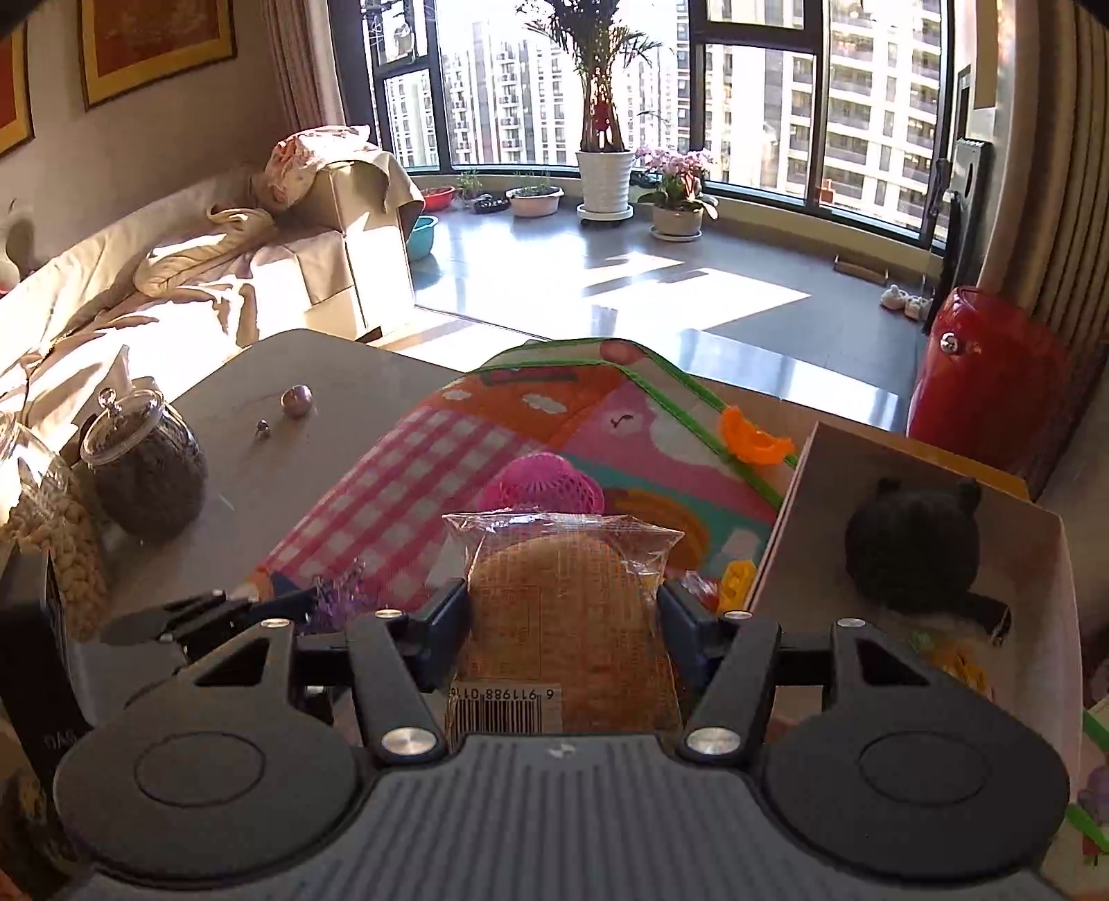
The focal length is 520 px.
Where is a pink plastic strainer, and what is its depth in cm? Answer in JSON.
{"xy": [548, 483], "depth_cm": 32.8}
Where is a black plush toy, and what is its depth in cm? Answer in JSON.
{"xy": [910, 543], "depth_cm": 23.6}
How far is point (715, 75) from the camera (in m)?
2.132
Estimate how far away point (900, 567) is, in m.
0.239
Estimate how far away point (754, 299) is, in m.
1.905
